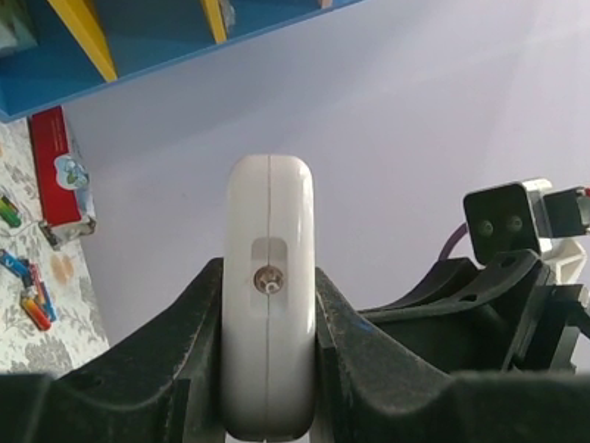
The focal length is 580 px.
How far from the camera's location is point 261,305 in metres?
0.099

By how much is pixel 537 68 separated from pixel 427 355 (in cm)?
79.6

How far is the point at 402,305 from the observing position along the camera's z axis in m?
0.259

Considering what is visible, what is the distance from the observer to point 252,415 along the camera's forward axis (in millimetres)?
96

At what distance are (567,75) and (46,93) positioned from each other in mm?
755

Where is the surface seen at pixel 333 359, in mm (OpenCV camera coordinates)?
(6, 21, 87)

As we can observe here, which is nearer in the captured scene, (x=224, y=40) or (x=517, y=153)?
(x=224, y=40)

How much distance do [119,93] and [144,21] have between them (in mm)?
245

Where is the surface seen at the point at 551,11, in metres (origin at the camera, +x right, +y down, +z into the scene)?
(0.410, -0.337, 0.926)

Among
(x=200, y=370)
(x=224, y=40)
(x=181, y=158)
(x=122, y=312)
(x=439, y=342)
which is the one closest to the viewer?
(x=200, y=370)

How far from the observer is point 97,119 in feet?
2.892

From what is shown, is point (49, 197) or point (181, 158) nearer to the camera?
point (49, 197)

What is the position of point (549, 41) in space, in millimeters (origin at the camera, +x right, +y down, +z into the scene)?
(401, -283, 912)

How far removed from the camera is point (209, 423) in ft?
0.345

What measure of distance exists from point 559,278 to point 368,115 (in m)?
0.631

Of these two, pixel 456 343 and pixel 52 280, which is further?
pixel 52 280

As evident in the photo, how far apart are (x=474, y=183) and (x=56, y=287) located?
589mm

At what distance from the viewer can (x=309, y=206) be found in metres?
0.106

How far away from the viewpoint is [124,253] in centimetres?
83.0

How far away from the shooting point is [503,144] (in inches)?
34.26

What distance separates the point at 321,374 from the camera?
0.102 metres

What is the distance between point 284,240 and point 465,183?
2.619ft

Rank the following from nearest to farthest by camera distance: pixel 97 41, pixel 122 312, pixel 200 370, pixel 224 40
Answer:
pixel 200 370 < pixel 97 41 < pixel 224 40 < pixel 122 312
